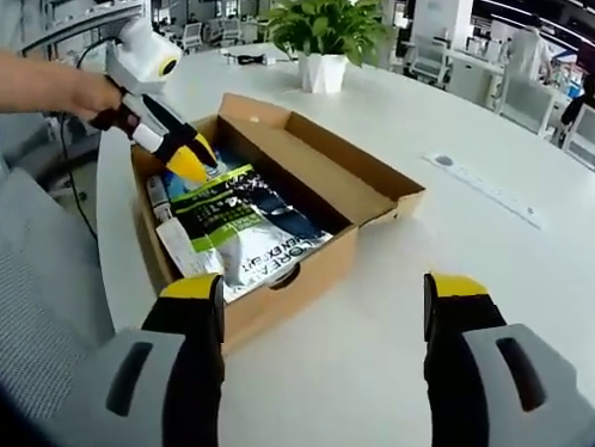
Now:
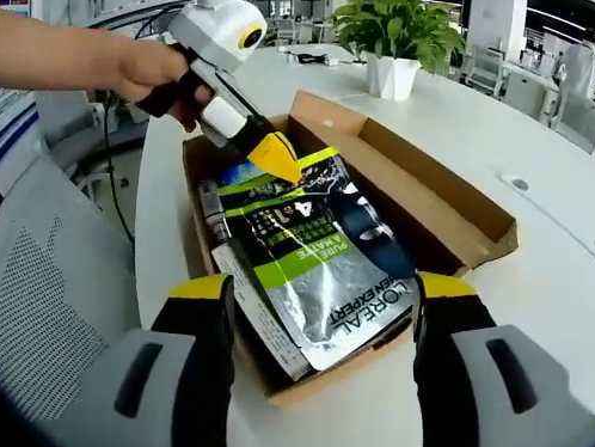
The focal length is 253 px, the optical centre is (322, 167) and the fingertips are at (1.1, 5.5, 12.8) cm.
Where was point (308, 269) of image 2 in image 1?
[228, 237]
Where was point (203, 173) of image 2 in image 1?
[150, 170]
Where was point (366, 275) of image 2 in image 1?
[273, 237]
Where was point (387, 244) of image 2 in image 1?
[295, 216]
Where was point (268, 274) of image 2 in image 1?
[200, 244]
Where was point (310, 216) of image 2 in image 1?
[235, 206]
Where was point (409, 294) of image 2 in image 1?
[312, 249]
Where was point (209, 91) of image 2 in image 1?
[136, 118]
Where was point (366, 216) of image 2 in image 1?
[277, 200]
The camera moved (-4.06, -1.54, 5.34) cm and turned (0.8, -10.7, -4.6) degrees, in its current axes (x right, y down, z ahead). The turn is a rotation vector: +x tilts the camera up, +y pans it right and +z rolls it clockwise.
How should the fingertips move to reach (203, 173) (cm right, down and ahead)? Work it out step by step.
Same point in image 1: (150, 170)
Lens distortion: too large to triangulate
Depth: about 31.4 cm
Right of the camera: about -16.0 cm
Down from the camera: about 0.9 cm
Offset = (right, down, depth) - fingertips = (-16.0, 0.9, 31.4) - (1.1, 5.5, 12.8) = (-17.1, -4.6, 18.6) cm
Between the fingers? no
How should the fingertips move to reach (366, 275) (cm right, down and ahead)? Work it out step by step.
Same point in image 1: (273, 237)
Lens distortion: too large to triangulate
Depth: about 17.2 cm
Right of the camera: about 3.2 cm
Down from the camera: about 8.0 cm
Offset = (right, down, depth) - fingertips = (3.2, 8.0, 17.2) - (1.1, 5.5, 12.8) = (2.1, 2.5, 4.4) cm
Between the fingers? no
